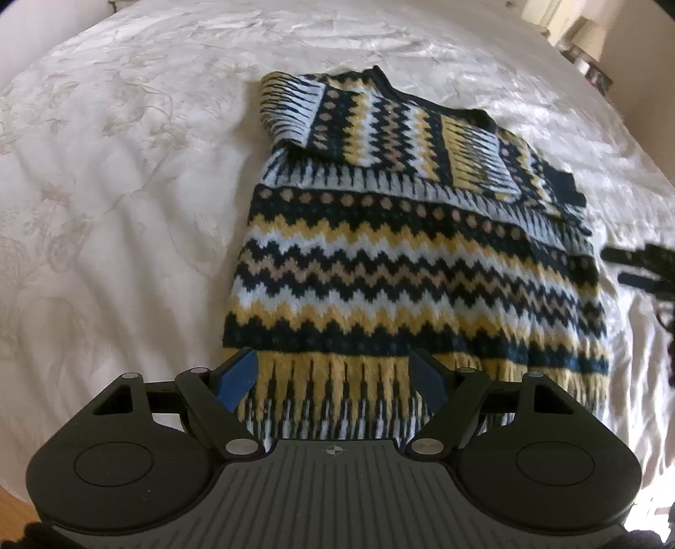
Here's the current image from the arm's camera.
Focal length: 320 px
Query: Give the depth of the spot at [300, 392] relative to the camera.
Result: 174 millimeters
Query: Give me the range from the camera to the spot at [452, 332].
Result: 209 millimeters
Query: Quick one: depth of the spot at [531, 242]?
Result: 268 millimeters
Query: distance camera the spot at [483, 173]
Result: 296 millimeters
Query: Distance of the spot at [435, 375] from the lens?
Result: 110 millimeters
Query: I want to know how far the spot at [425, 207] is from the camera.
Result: 263 millimeters
